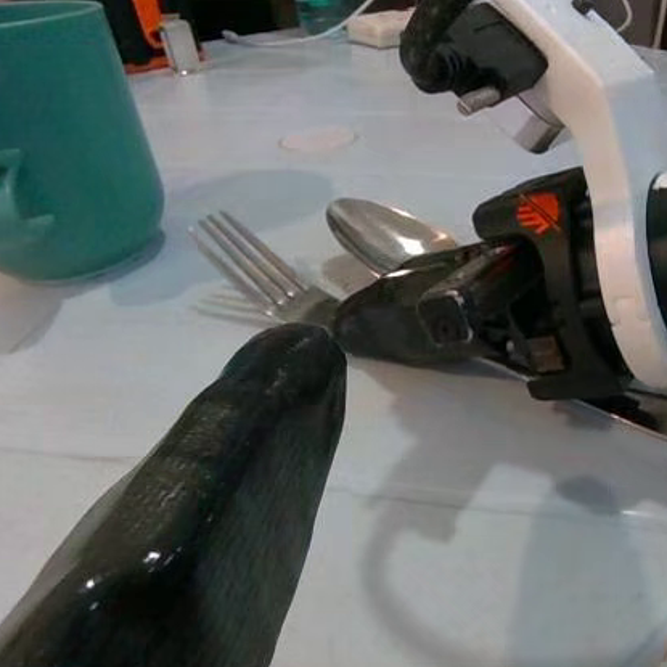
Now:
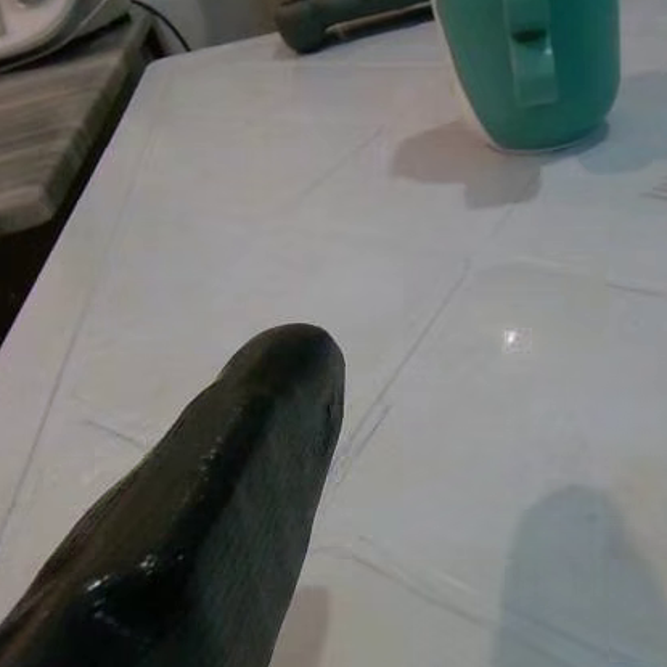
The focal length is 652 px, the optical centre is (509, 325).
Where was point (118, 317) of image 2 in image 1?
out of view
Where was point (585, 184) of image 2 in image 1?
[107, 320]
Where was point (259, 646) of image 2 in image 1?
on the gripper
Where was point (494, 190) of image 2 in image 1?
out of view
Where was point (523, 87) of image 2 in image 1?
[1, 223]
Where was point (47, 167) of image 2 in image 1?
out of view
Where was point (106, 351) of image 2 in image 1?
out of view
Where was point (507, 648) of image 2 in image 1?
out of view
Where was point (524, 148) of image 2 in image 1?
[50, 278]
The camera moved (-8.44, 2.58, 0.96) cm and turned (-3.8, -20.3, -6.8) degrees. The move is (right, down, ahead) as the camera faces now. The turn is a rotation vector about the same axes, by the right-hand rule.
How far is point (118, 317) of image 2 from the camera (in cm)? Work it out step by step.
In image 1: out of view, so can't triangulate
Estimated depth: about 22.8 cm
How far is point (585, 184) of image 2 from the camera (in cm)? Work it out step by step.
In image 1: (107, 320)
Lens distortion: small
With the camera's turn undone = (107, 320) rotated by (3.8, 20.3, 6.8) degrees = (382, 251)
Shift in x = 382 - 585 = -203 px
Pixels from centre = 382 - 509 = -127 px
Depth = (focal length * move right - pixels from centre * move ahead) / shift = (652 * (-8.44) - (-127) * 0.96) / (-203) = (-5502.88 - (-121.92)) / (-203) = -5380.96 / (-203) = 26.5 cm
